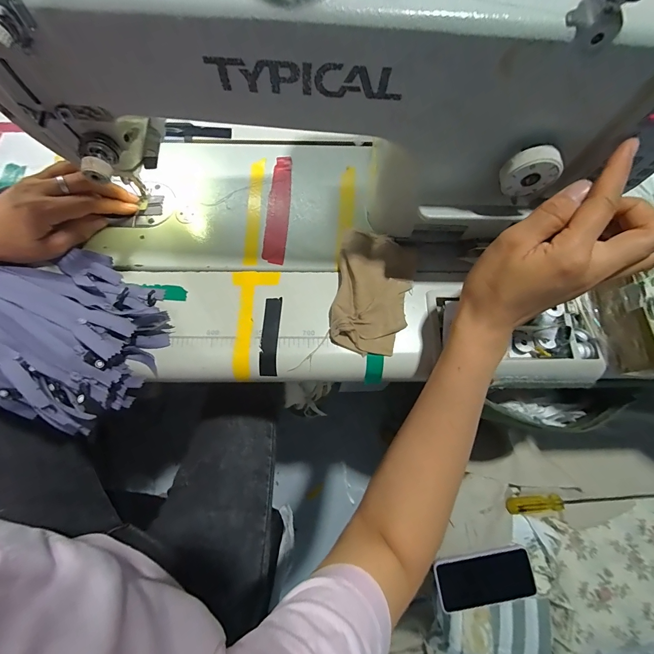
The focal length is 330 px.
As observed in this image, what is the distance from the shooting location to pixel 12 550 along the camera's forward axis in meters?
0.22

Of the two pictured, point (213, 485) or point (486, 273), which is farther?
point (213, 485)

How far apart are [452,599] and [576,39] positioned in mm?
710

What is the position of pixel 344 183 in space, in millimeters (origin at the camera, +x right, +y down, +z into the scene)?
(21, -174, 393)

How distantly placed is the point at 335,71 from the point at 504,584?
73.4 centimetres

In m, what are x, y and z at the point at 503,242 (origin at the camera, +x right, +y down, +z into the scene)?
(0.132, -0.063, 0.243)

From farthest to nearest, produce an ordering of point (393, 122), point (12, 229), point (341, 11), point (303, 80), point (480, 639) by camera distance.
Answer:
point (480, 639) > point (12, 229) > point (393, 122) > point (303, 80) > point (341, 11)

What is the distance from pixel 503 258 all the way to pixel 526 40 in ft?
0.41

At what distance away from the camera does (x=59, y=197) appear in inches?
12.97

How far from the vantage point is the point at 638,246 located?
222 millimetres

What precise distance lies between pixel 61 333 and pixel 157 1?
272 mm

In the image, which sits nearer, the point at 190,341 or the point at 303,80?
the point at 303,80

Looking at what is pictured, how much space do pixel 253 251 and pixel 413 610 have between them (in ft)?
3.45

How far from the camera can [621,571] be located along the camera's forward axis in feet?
1.88

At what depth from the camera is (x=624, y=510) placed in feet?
1.98

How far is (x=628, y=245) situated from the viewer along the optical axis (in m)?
0.23

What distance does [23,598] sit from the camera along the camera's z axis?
0.683 ft

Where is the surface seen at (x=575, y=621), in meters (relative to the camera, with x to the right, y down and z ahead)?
(0.427, 0.506, 0.559)

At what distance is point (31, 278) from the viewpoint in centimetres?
33.5

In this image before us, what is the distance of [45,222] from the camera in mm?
325

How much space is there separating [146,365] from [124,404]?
4.8 cm

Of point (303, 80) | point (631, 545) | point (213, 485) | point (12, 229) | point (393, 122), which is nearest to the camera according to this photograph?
point (303, 80)

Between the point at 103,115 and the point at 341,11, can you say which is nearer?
the point at 341,11
